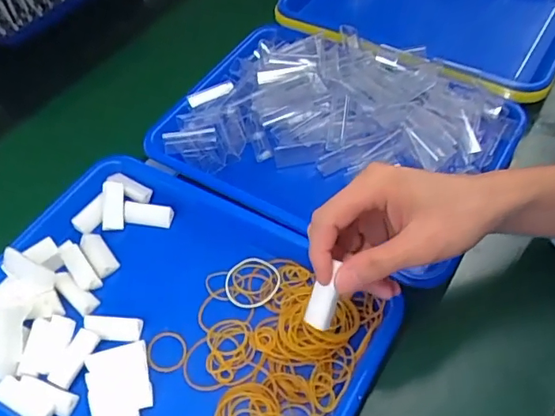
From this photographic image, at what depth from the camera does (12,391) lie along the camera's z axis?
39.3cm

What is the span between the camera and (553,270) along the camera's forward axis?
445 millimetres

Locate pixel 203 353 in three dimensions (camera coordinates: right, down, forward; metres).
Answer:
(-0.060, 0.118, 0.416)

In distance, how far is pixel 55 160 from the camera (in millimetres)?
782

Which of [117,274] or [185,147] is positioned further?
[185,147]

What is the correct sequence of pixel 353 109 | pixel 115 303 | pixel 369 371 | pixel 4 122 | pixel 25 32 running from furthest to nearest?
pixel 4 122 → pixel 25 32 → pixel 353 109 → pixel 115 303 → pixel 369 371

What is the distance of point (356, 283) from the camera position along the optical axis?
31.8cm

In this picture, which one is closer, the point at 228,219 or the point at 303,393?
the point at 303,393

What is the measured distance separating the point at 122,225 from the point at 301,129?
202 mm

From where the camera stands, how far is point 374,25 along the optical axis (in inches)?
31.15

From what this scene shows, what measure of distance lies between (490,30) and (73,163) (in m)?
0.685

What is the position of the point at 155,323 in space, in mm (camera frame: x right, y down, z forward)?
(-104, 98, 439)

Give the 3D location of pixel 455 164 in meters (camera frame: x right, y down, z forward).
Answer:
(0.175, -0.043, 0.507)

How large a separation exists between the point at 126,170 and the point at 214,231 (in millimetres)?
119

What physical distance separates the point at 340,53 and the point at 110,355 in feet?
1.225

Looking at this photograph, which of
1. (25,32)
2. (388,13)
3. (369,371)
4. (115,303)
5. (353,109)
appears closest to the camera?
(369,371)

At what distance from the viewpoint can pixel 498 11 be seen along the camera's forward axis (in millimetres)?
791

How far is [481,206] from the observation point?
1.076 ft

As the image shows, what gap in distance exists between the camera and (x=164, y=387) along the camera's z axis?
0.404 meters

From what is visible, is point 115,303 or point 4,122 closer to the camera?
point 115,303

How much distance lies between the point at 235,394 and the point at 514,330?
233 millimetres

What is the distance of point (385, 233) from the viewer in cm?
37.8

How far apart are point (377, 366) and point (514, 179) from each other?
0.549 feet
